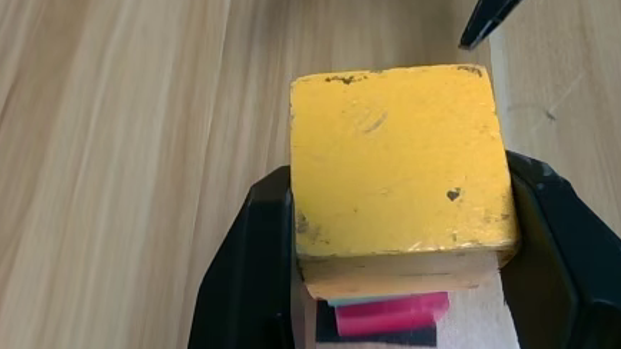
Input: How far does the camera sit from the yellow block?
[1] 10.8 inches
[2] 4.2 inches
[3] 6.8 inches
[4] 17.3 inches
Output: 2
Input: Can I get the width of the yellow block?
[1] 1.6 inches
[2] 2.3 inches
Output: 1
